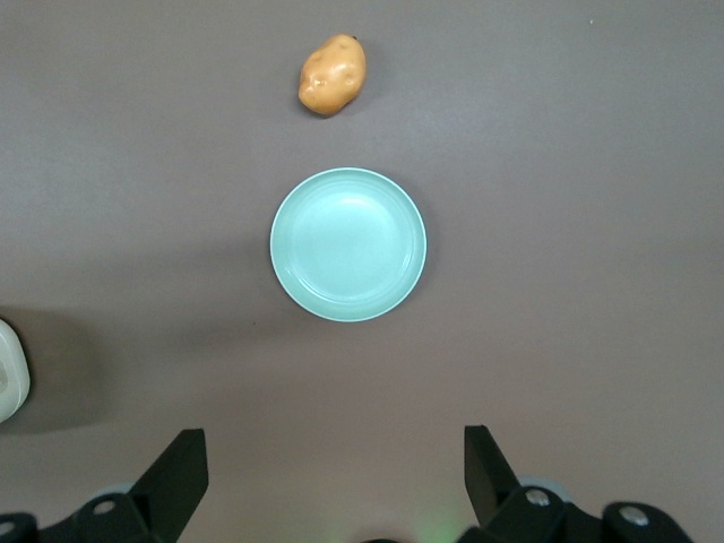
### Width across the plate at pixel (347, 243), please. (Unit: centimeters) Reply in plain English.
The plate at pixel (347, 243) is roughly 19.7 cm across.

